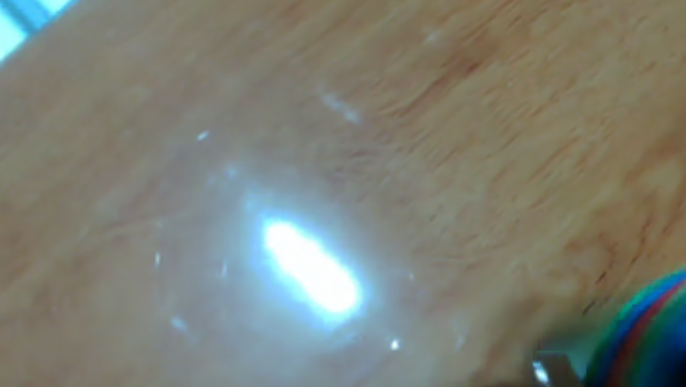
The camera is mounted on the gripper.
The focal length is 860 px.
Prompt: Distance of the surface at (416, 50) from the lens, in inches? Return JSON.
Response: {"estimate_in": 12.0}

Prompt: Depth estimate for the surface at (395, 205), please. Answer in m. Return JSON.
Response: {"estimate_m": 0.298}

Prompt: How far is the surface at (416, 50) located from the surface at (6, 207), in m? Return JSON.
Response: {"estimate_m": 0.148}

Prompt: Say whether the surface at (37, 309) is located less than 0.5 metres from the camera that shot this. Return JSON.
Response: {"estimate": true}

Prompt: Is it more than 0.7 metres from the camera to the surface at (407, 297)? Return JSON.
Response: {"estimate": false}

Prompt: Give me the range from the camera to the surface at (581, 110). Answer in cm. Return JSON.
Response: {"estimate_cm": 29.7}

